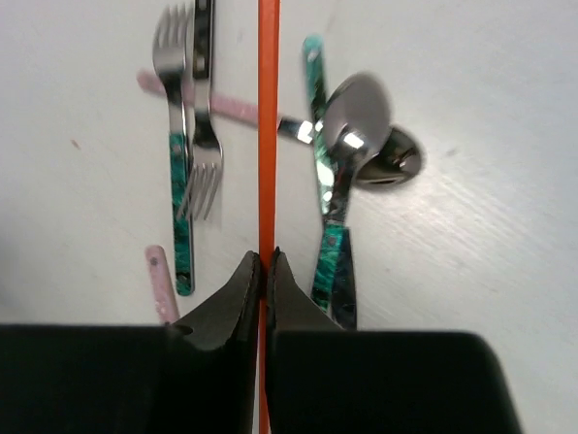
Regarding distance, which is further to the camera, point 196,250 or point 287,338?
point 196,250

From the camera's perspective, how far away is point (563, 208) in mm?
231

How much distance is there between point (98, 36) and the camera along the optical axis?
0.963 feet

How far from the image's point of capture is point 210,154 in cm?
26.5

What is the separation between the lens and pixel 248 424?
0.082 metres

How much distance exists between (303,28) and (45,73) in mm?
211

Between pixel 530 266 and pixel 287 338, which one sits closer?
pixel 287 338

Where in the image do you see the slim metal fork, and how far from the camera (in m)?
[176,155], 0.265 m

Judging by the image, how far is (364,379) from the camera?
0.031 metres

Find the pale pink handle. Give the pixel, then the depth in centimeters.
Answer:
[159,277], 26.8 centimeters

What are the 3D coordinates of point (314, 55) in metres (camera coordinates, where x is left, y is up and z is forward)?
(-0.017, 0.104, 0.245)

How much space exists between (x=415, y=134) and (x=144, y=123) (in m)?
0.194

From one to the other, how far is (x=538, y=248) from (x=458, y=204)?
5.4cm

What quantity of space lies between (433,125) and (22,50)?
0.327 meters

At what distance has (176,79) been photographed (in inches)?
10.36

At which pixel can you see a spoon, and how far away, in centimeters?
[356,116], 23.5 centimeters

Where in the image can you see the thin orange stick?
(268, 126)

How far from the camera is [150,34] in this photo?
0.285 meters

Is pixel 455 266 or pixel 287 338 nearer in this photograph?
pixel 287 338

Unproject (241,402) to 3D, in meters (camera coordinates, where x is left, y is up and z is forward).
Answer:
(0.009, -0.034, 0.069)

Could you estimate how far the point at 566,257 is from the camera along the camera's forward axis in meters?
0.229
